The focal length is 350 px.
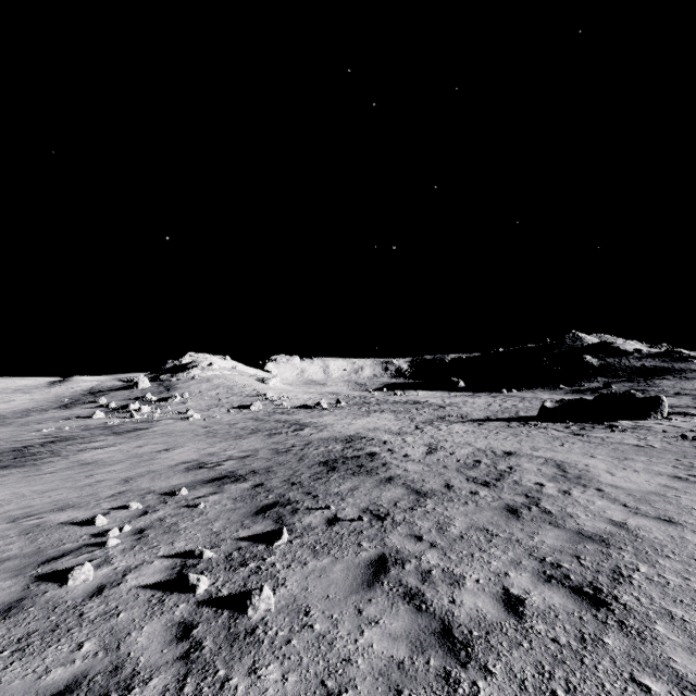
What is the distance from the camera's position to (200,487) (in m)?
10.9

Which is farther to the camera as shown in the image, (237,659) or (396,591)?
(396,591)

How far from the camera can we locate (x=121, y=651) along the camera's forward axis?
3871 mm

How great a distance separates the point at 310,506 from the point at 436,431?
16957mm

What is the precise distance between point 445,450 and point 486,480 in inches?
218

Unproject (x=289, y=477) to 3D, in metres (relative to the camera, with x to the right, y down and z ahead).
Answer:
(-1.98, 4.43, 11.86)

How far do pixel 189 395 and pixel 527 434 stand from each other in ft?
222

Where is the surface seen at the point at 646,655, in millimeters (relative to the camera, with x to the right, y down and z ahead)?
(3046, 3135, 3551)

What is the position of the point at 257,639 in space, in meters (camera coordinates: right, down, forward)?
(-1.04, 3.34, 3.98)

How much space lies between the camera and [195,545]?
666cm

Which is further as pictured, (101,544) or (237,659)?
(101,544)

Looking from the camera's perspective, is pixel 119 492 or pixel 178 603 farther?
pixel 119 492

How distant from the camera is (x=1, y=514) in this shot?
347 inches

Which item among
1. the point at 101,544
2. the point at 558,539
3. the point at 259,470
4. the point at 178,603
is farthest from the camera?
the point at 259,470

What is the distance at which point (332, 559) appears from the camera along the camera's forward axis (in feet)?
19.3

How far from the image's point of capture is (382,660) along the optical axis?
11.8 ft

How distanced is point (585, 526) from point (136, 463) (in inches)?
643

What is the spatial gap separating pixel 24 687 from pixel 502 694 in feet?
15.1

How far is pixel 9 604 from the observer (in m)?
4.88

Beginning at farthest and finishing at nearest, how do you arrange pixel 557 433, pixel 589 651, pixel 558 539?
pixel 557 433, pixel 558 539, pixel 589 651

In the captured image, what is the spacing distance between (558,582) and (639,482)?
736 cm

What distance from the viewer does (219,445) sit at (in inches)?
793

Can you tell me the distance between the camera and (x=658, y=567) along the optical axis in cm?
527
